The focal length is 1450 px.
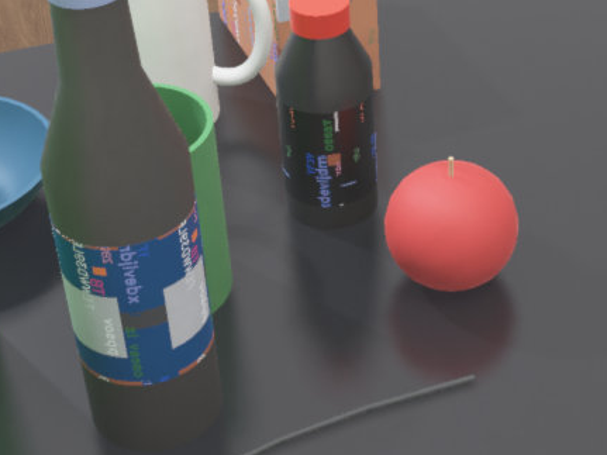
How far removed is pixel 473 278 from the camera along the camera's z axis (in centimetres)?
69.7

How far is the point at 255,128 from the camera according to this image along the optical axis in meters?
0.852

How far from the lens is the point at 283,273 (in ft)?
2.437

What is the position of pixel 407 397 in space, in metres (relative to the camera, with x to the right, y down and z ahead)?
(0.048, 0.078, 0.662)

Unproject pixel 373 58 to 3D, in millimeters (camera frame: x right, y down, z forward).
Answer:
(42, -101, 864)

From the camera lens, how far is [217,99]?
0.862 metres

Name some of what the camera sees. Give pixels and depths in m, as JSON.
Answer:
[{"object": "bottle", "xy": [326, 114], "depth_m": 0.726}]

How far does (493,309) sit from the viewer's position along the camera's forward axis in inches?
27.95

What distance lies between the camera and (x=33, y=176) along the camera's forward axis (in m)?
0.802

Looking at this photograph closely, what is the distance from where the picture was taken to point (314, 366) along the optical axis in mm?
686

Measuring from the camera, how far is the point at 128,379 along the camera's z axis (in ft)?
2.048

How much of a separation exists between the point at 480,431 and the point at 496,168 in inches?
8.05
